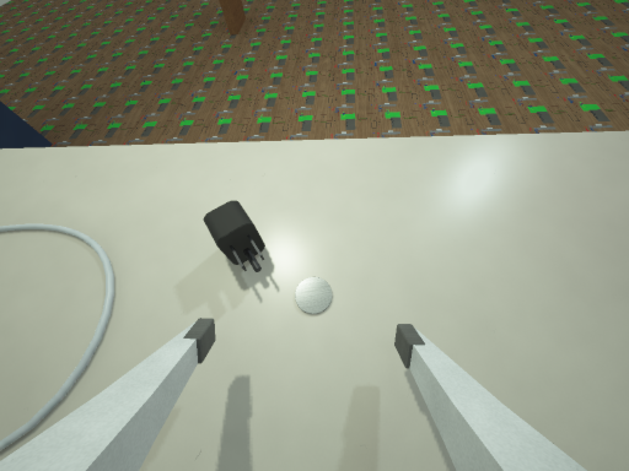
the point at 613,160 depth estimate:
19.7 cm
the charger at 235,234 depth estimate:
15.3 cm
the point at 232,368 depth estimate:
14.6 cm
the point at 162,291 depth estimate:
17.5 cm
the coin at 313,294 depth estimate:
16.2 cm
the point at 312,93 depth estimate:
166.4 cm
